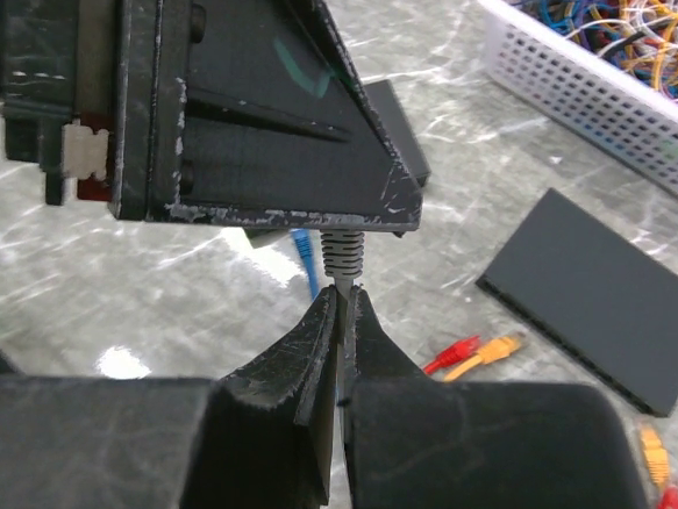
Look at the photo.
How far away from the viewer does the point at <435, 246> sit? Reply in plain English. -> That's 373 mm.
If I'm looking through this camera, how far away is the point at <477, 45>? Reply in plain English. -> 445 mm.
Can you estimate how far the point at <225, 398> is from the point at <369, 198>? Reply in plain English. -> Around 93 mm.
